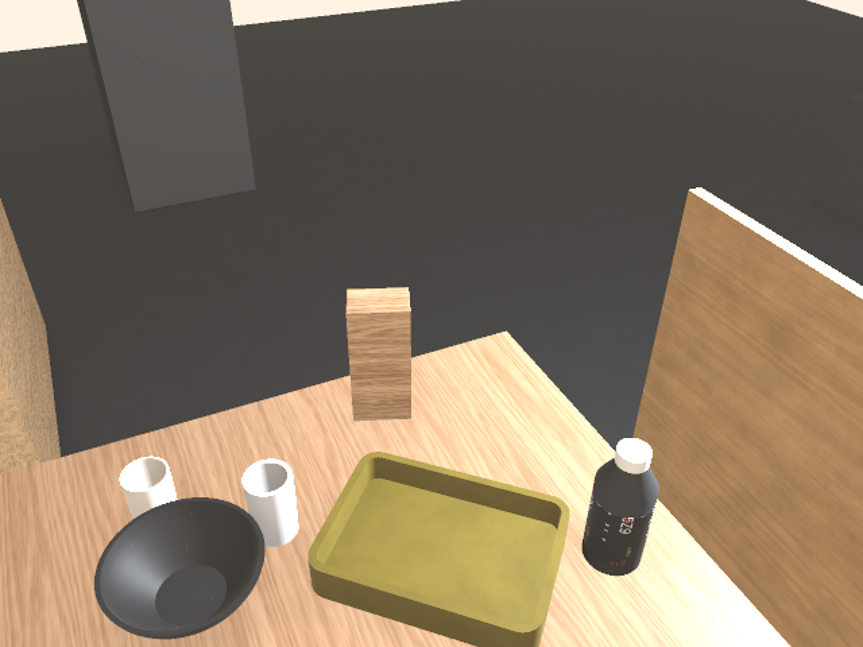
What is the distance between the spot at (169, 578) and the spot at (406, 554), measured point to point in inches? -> 8.6 in
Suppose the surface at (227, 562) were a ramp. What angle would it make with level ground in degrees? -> 45°
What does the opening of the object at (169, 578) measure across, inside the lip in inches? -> 5.3 in
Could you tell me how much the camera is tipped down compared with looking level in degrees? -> 36°
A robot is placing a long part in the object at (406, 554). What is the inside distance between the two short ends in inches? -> 7.8 in
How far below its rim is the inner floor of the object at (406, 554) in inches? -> 1.2 in
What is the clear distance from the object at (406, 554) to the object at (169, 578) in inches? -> 1.5 in
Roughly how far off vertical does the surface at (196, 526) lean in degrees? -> 37°
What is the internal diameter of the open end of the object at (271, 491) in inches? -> 1.4 in
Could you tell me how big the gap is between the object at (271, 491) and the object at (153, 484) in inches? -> 3.0 in
